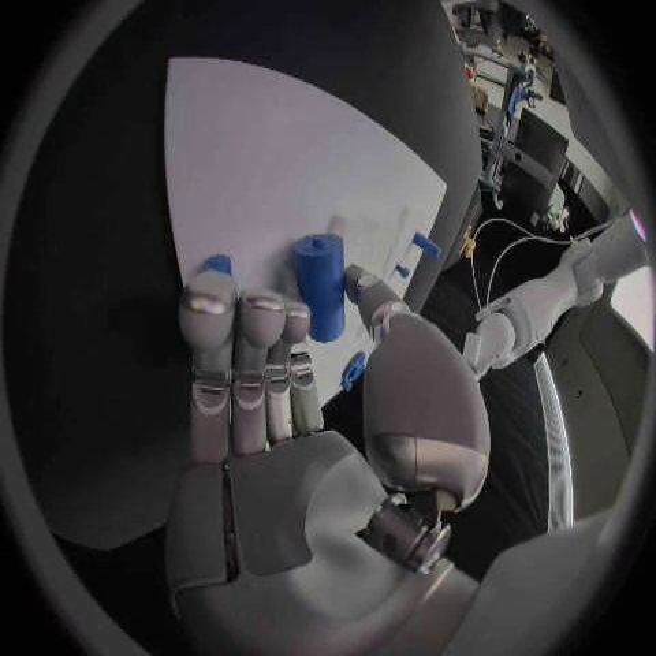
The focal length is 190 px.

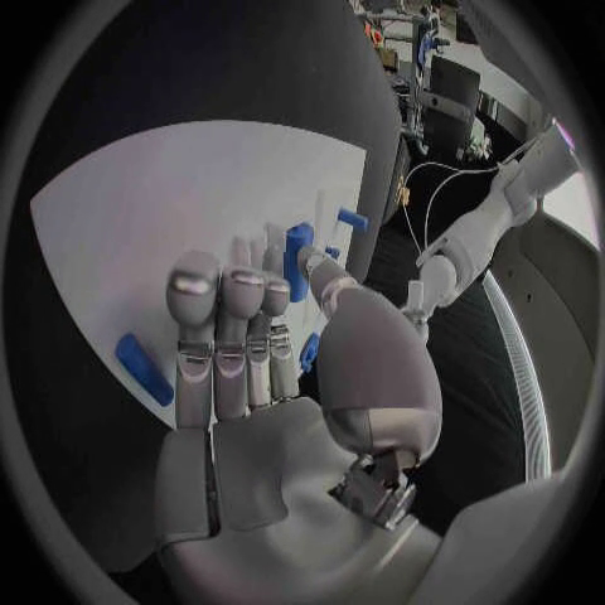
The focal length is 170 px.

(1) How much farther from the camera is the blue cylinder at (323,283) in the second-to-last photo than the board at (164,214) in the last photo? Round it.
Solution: 5 cm.
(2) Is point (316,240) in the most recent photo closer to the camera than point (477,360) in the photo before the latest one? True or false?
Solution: True.
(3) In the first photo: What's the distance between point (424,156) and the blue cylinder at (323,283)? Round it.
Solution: About 19 cm.
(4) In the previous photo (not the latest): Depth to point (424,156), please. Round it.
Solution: About 17 cm.
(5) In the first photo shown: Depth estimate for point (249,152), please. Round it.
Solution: About 7 cm.
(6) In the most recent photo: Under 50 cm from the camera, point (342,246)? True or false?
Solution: True.
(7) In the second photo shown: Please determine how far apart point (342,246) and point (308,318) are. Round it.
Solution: About 12 cm.
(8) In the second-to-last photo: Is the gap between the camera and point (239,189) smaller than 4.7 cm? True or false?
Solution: False.
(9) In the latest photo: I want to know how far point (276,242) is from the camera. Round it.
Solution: About 16 cm.
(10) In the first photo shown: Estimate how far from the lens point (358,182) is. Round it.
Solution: About 13 cm.
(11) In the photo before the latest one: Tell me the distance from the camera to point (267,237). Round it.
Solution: About 11 cm.
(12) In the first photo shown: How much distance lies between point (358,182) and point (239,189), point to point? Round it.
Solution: About 9 cm.
